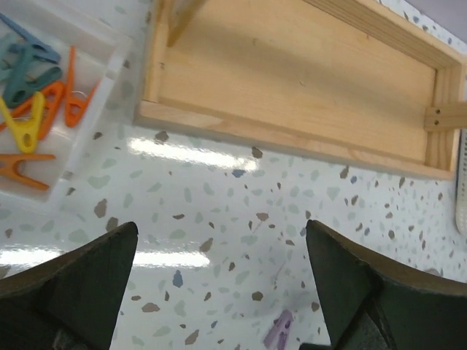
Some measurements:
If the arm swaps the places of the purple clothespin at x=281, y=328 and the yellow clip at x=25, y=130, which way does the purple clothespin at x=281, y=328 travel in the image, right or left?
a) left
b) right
a
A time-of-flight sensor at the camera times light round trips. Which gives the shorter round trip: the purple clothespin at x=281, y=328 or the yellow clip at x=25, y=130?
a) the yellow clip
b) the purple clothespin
a
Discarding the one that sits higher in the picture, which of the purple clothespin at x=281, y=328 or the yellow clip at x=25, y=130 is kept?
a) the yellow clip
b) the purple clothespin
b
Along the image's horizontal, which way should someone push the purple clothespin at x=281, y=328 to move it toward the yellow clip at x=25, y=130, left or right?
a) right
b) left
b
